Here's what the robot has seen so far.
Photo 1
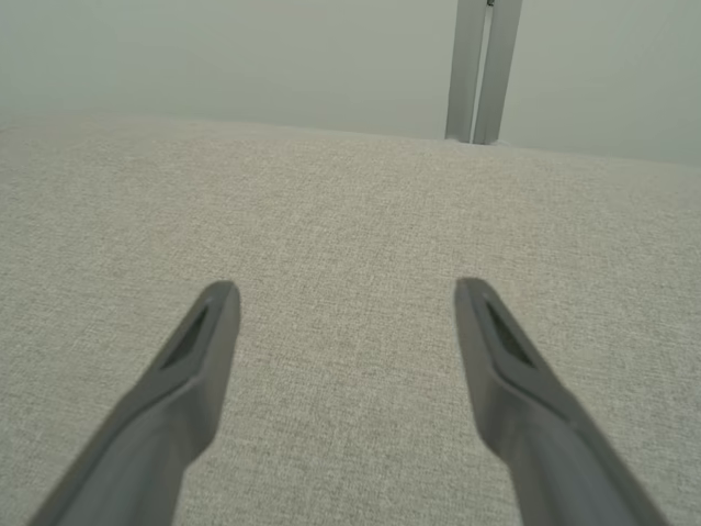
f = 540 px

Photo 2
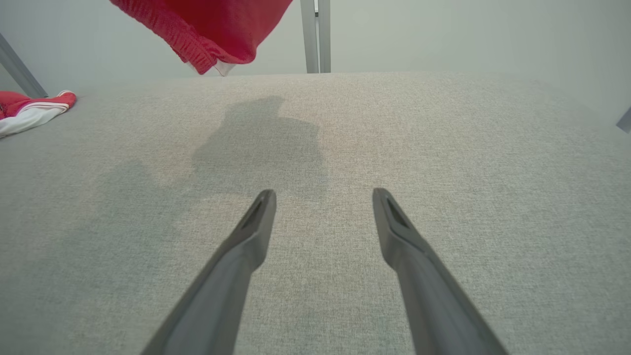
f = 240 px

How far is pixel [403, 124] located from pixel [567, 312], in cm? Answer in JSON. {"result_cm": 22.3}
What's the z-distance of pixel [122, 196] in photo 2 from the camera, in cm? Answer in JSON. {"result_cm": 24.2}
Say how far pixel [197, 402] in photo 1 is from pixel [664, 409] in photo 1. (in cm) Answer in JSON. {"result_cm": 22.4}
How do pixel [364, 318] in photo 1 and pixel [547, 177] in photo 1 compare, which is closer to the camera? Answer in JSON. {"result": "pixel [364, 318] in photo 1"}
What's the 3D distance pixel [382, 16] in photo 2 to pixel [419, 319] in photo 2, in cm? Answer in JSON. {"result_cm": 76.2}
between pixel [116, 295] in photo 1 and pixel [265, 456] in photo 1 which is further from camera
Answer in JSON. {"result": "pixel [116, 295] in photo 1"}
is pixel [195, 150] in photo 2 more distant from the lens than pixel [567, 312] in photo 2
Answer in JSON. {"result": true}
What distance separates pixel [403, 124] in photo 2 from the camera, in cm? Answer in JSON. {"result_cm": 30.0}
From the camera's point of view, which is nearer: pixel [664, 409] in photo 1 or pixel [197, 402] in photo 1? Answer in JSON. {"result": "pixel [197, 402] in photo 1"}
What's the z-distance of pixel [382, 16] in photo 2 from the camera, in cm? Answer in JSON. {"result_cm": 64.4}
